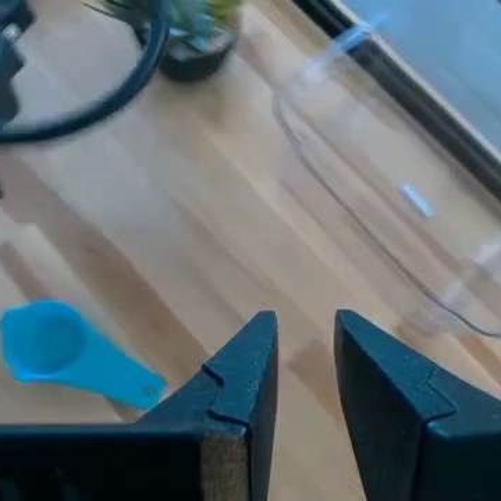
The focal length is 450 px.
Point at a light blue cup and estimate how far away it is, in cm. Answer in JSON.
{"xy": [59, 352], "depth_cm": 36.3}
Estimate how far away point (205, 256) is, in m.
0.42
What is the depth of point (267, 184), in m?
0.44
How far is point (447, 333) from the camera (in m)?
0.42
